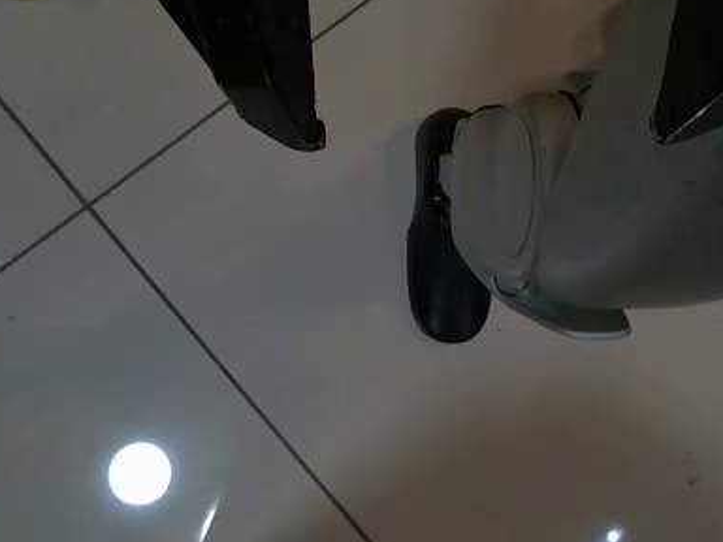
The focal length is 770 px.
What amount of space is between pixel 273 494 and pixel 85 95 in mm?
347

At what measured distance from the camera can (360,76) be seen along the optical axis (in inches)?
24.82

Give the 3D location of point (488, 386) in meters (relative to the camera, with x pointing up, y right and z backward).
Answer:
(-0.094, 0.104, -0.629)

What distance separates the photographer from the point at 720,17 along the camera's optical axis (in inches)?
3.40

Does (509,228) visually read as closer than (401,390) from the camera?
Yes

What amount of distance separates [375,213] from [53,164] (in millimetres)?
253

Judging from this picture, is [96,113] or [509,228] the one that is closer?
[509,228]

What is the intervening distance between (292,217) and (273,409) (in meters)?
0.153

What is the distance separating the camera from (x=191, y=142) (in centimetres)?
62.2

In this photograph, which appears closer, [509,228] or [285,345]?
[509,228]

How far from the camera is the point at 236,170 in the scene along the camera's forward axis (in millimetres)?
623

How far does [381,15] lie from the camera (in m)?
0.633

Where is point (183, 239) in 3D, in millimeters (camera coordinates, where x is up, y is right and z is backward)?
(26, -140, -620)

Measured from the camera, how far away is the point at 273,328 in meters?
0.624

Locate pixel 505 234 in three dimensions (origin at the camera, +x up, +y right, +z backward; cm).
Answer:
(1.6, 6.1, -31.8)

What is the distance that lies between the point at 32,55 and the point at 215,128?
0.151 m

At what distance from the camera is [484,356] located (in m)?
0.627

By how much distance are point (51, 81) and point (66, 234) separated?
12.2 cm

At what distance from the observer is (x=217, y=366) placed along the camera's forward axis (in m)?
0.621

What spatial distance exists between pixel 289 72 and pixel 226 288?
0.538 meters

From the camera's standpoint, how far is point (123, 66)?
61.6 centimetres
